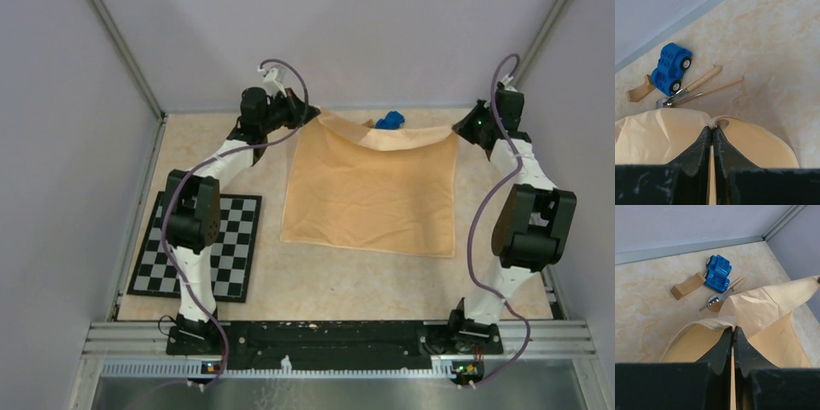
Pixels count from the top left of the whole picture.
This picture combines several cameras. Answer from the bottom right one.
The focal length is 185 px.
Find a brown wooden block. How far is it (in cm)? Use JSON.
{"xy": [687, 286], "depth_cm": 38.2}
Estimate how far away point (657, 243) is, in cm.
38.3
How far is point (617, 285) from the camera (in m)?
0.311
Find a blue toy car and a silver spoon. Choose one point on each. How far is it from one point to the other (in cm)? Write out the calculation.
Blue toy car: pixel (718, 273), depth ≈ 42.8 cm
Silver spoon: pixel (713, 300), depth ≈ 42.2 cm
Difference in the image plane ≈ 6.2 cm
Depth difference = 42.8 - 42.2 = 0.6 cm
Straight-line distance = sqrt(difference in the image plane^2 + depth difference^2) = sqrt(6.2^2 + 0.6^2) = 6.2 cm
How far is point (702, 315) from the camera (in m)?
0.391
